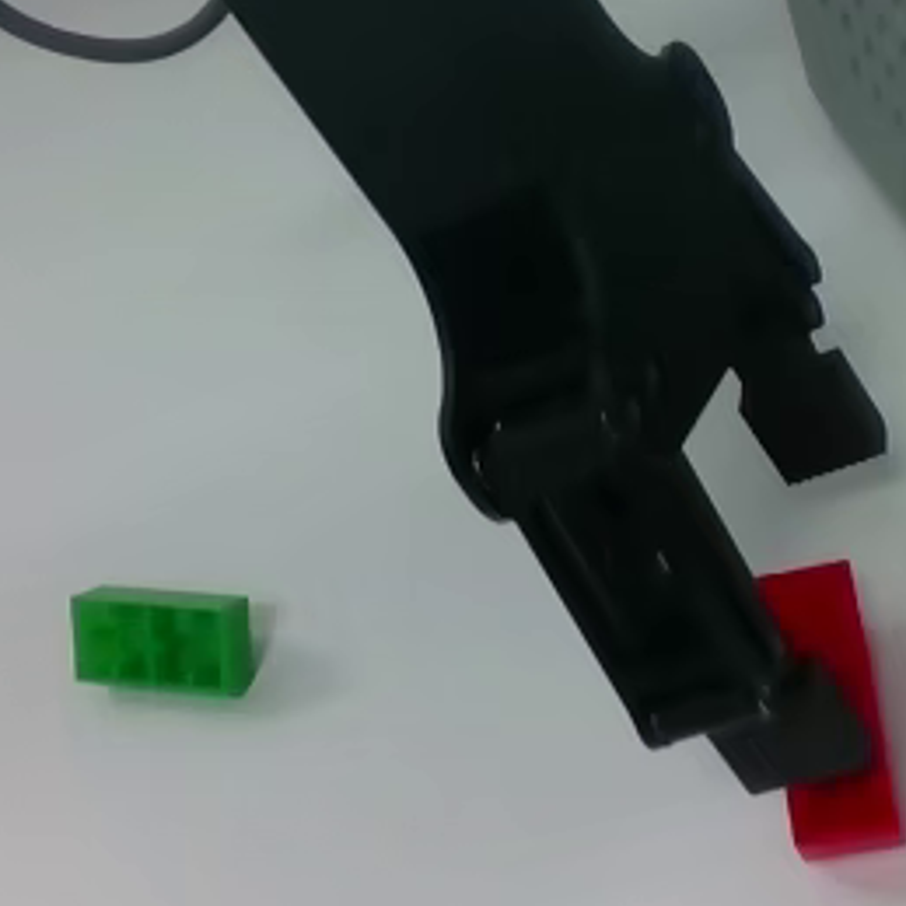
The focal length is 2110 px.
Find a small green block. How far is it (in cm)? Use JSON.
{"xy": [138, 641], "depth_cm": 37.4}
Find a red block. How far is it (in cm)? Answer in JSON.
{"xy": [844, 816], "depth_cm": 30.9}
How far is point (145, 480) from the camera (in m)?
0.42
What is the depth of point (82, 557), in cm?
41.0
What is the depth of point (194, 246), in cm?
47.6
